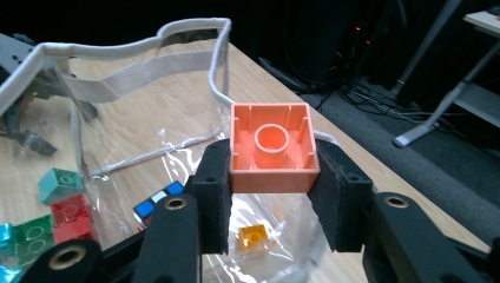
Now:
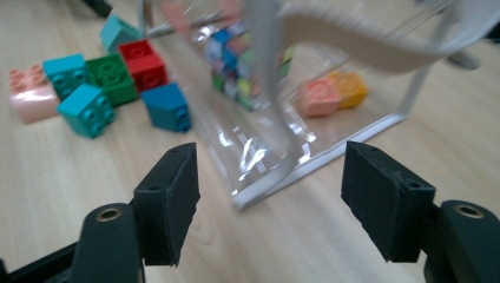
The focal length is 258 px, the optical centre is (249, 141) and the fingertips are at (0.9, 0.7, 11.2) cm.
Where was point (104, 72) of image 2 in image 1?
[32, 237]
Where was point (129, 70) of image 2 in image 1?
[55, 236]
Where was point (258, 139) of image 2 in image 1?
out of view
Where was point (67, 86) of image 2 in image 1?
out of view
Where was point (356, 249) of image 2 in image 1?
out of view
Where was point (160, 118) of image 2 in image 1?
out of view
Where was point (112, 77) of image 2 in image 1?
[38, 243]
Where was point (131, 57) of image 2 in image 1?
[61, 218]
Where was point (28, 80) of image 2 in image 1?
out of view
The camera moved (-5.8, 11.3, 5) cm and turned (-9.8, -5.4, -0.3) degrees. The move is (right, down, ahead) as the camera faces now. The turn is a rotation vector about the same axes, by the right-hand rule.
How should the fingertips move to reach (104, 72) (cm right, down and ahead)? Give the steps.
In image 1: (32, 237)
Lens distortion: small
With the camera's turn undone = (32, 237) rotated by (9.8, 5.4, 0.3) degrees = (78, 184)
Disparity in y = 184 - 72 = 112 px
Pixels from centre = 184 - 141 = 43 px
Depth = (focal length * move down - pixels from centre * move ahead) / disparity = (258 * 11.3 - 43 * 5) / 112 = (2915.4 - 215) / 112 = 2700.4 / 112 = 24.1 cm
Right of the camera: about -13.7 cm
Down from the camera: about -6.5 cm
Offset = (right, down, depth) - fingertips = (-13.7, -6.5, 24.1) - (0.9, 0.7, 11.2) = (-14.6, -7.2, 12.9) cm
Would the fingertips close on that exact spot? no
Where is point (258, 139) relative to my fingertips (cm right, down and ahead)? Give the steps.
In image 1: out of view, so can't triangulate
Depth: about 23.5 cm
Right of the camera = (x - centre x) * depth / focal length = (258 - 249) * 23.5 / 258 = 0.8 cm
Down from the camera = (y - centre y) * depth / focal length = (139 - 141) * 23.5 / 258 = -0.2 cm
Offset = (right, down, depth) - fingertips = (0.8, -0.2, 23.5) - (0.9, 0.7, 11.2) = (-0.1, -0.9, 12.3) cm
Would the fingertips close on that exact spot? no
